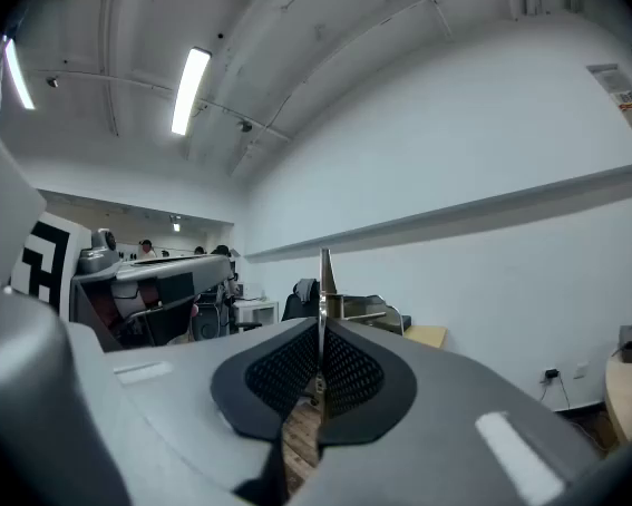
**Please tell me the depth of the spot at pixel (x=210, y=117) as seen from the camera.
(A) 2.77 m (B) 1.81 m**
B

**depth from camera for the spot at pixel (x=246, y=305)
(A) 0.91 m (B) 9.52 m (C) 1.99 m (D) 4.35 m**
C

**which one is more distant the spot at pixel (x=283, y=130) or the spot at pixel (x=359, y=152)
(A) the spot at pixel (x=283, y=130) (B) the spot at pixel (x=359, y=152)**
A

**how far between the spot at pixel (x=246, y=305) and the spot at pixel (x=210, y=117)
(A) 1.46 m (B) 2.72 m**
B

**Checking: how far is the spot at pixel (x=270, y=93) from my camera right now?
(A) 0.16 m (B) 0.35 m (C) 1.55 m (D) 0.73 m**
C

**Can you tell how far the spot at pixel (x=262, y=173) is from the camera?
(A) 1.12 m (B) 2.80 m (C) 1.77 m**
B

